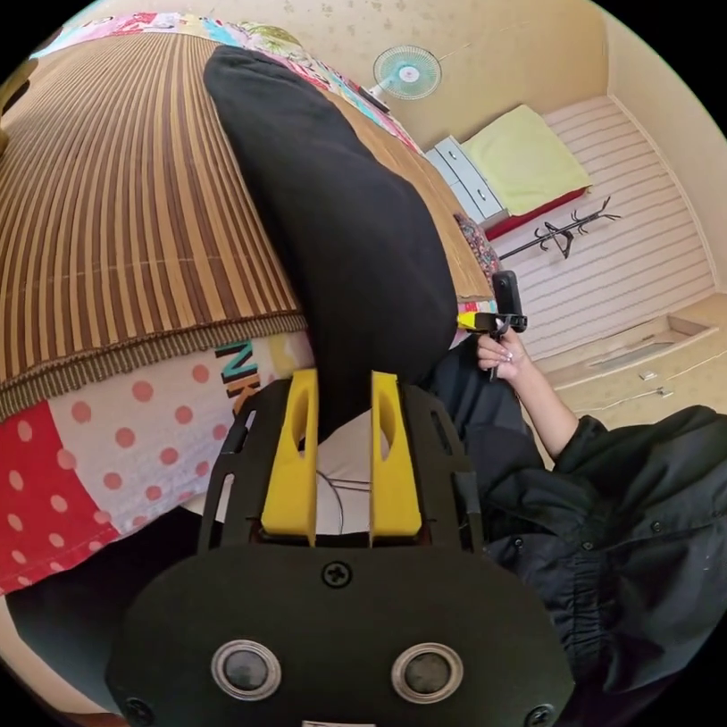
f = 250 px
The point at (x=158, y=404) lies at roughly 96 mm from the camera.
The point at (x=530, y=323) lies at roughly 2393 mm from the camera.
The point at (x=232, y=332) lies at roughly 132 mm from the camera.
The point at (x=147, y=413) lies at roughly 91 mm from the camera.
The point at (x=189, y=374) lies at roughly 111 mm from the camera.
The point at (x=472, y=276) lies at roughly 712 mm from the camera.
